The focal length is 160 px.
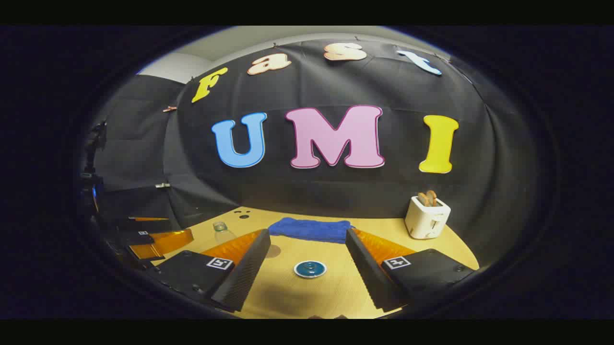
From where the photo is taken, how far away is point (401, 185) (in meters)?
0.572

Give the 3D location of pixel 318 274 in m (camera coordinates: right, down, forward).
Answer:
(0.029, 0.297, 0.329)

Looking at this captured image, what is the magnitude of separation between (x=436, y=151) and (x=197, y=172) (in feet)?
4.311

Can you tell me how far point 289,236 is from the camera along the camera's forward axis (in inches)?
22.31

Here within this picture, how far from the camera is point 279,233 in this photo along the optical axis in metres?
0.573

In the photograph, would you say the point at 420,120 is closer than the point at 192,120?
Yes

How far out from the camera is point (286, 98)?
0.596 metres

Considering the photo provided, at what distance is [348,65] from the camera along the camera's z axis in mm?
484

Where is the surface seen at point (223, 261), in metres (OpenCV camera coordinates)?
(-0.052, 0.060, 0.070)

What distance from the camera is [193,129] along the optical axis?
751mm

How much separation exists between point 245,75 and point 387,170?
0.887 m

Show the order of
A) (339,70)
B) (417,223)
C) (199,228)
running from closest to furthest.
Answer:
(417,223) → (339,70) → (199,228)

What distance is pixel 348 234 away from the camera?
13.9 cm

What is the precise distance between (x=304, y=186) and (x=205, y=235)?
527mm

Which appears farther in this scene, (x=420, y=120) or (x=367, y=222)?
(x=367, y=222)

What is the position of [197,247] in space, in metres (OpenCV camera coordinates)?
(-0.437, 0.321, 0.424)

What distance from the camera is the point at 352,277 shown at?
32.7cm

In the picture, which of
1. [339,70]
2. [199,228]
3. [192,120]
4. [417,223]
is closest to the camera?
[417,223]

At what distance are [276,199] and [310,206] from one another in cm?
17.8

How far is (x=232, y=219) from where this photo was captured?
27.92 inches

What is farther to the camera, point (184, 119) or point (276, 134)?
point (184, 119)

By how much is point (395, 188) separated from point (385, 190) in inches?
1.80

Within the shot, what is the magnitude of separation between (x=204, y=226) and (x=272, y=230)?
370mm
